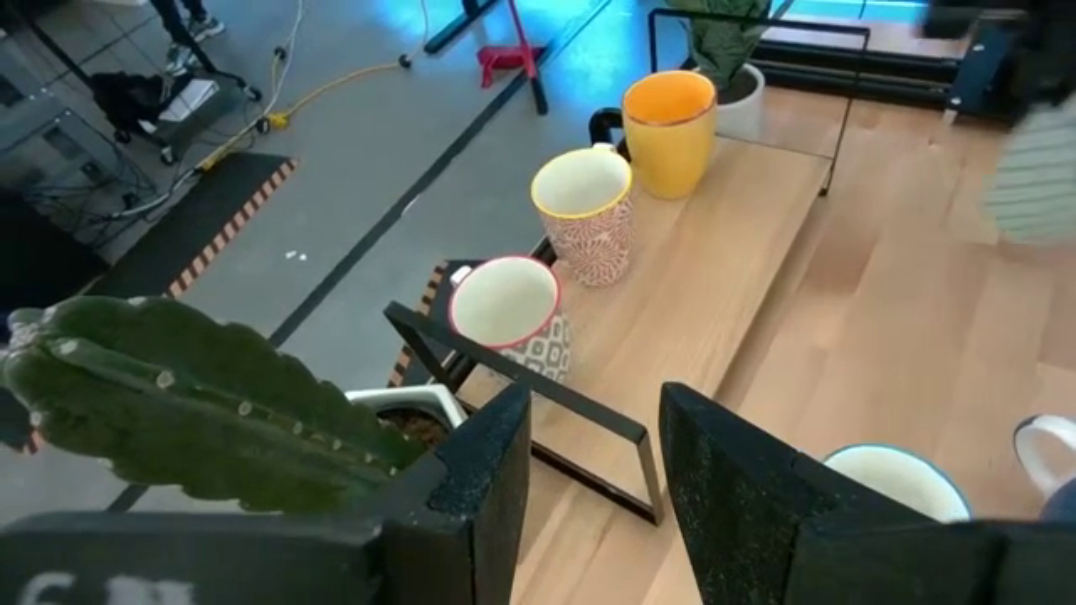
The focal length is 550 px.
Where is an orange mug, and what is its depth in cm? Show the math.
Position in the image: (669, 101)
Endpoints: (669, 71), (669, 197)
Size in pixels = 197 − 71 = 126 px
Physical size ≈ 12.2 cm
Depth = focal length × physical size ÷ size in pixels = 550 × 12.2 ÷ 126 = 53.3 cm
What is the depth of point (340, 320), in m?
1.923
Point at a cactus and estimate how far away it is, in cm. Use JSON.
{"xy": [158, 389], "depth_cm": 19.0}
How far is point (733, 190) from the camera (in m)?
0.575
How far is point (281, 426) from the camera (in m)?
0.238
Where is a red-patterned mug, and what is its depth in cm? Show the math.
Position in the image: (580, 185)
Endpoints: (568, 153), (622, 277)
Size in pixels = √((622 − 568)² + (277 − 153)²) = 135 px
Physical size ≈ 12.5 cm
Depth = focal length × physical size ÷ size in pixels = 550 × 12.5 ÷ 135 = 50.9 cm
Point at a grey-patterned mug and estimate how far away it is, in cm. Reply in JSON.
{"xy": [506, 311], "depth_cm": 42.2}
